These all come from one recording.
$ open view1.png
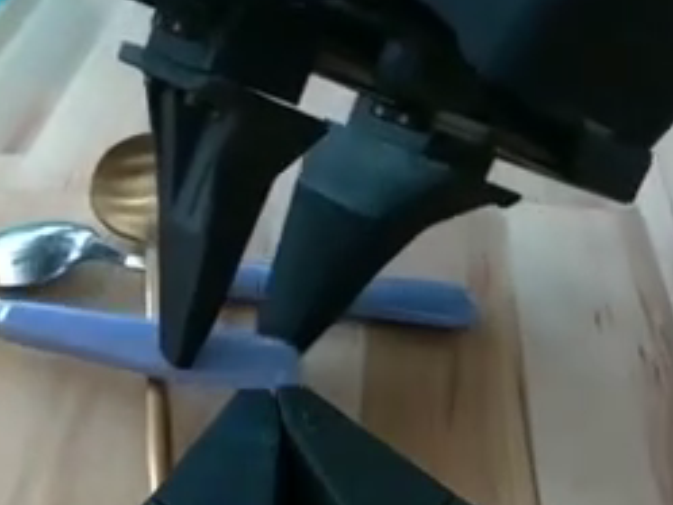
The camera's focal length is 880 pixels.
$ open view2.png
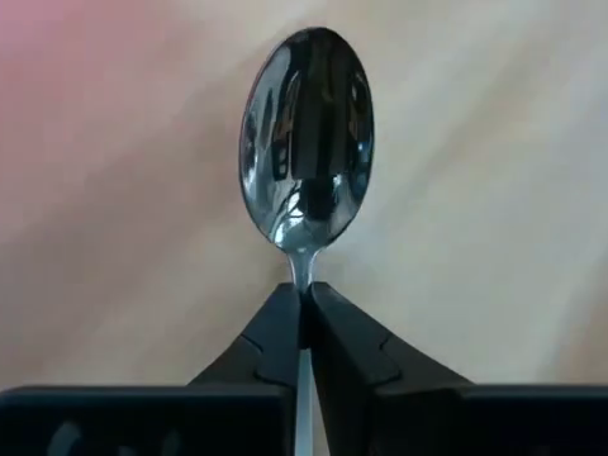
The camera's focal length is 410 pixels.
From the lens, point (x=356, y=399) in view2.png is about 0.07 m away.
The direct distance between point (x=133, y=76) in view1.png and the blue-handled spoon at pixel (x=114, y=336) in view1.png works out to 0.18 m.
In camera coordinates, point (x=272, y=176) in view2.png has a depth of 0.10 m.
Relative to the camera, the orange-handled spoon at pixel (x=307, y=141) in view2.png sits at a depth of 0.10 m.
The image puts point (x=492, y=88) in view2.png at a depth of 0.15 m.
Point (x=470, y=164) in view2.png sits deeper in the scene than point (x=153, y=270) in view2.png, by 0.04 m.
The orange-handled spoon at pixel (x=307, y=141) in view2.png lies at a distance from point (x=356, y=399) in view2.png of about 0.06 m.
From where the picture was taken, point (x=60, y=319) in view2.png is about 0.10 m away.
